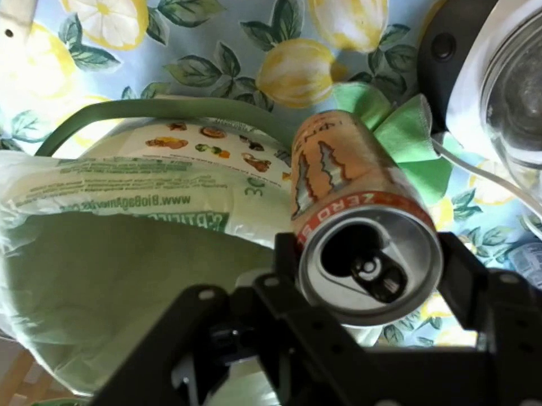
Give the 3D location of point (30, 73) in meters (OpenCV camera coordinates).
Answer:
(-0.239, -0.129, 0.426)

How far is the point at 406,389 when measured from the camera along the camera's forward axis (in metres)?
0.074

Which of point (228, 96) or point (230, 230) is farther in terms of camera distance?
point (228, 96)

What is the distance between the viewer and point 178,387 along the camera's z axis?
0.290ft

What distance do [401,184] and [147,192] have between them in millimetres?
161

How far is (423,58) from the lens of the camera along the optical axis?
1.218ft

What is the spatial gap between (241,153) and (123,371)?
0.266 m

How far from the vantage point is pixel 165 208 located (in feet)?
0.842

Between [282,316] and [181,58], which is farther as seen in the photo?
[181,58]

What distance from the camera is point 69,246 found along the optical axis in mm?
340

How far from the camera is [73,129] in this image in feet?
1.122

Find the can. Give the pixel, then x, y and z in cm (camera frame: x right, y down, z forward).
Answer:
(345, 164), at (3.2, -1.7, 17.7)

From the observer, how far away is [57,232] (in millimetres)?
321

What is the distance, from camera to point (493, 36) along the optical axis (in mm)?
327

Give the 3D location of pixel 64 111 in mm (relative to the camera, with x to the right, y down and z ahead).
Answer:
(-218, -97, 450)

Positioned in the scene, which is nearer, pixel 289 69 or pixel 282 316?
pixel 282 316

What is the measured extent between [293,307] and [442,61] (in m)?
0.325

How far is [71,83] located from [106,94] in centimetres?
3.4
